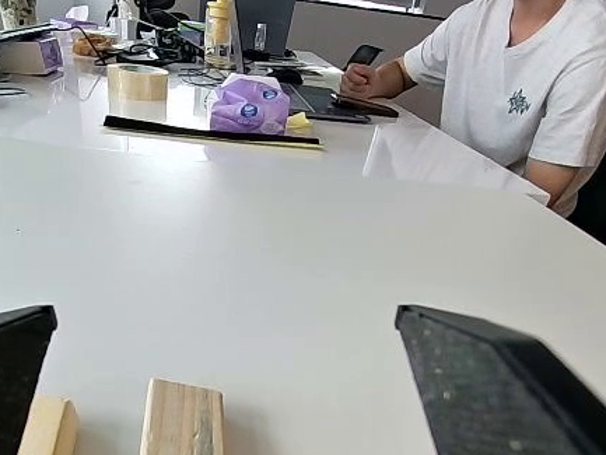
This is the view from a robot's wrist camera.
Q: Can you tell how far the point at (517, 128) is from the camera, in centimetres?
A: 89.8 centimetres.
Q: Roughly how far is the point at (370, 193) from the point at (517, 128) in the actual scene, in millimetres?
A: Just about 514 millimetres.
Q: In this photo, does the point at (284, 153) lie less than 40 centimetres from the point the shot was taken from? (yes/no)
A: No
